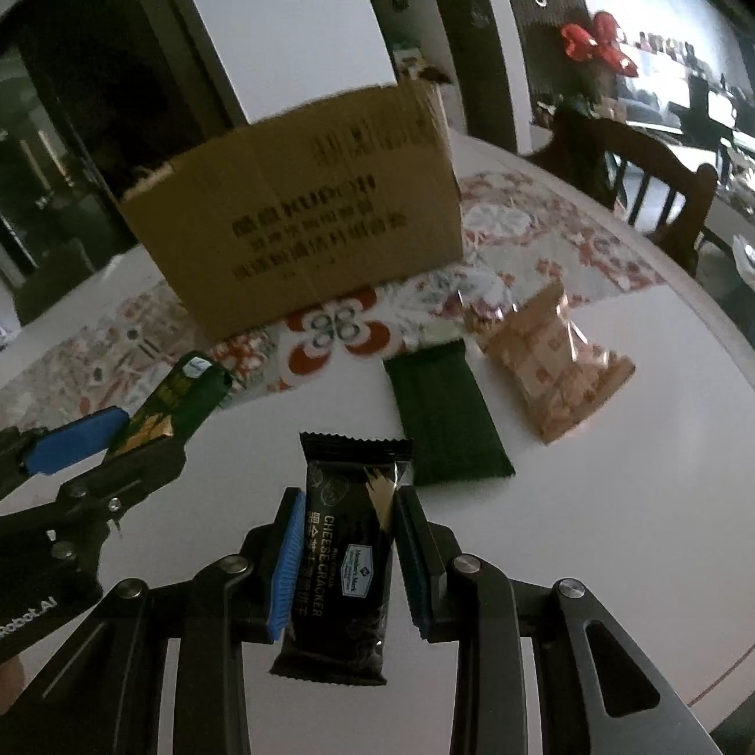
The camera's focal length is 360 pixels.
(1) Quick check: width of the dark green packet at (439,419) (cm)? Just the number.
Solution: 4.7
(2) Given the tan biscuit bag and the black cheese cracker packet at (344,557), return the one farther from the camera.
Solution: tan biscuit bag
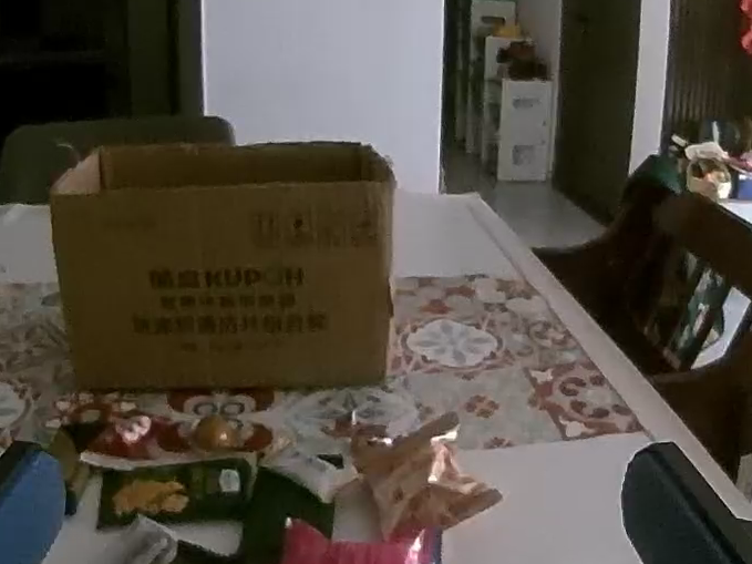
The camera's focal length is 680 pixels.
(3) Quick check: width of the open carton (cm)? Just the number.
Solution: 22.8
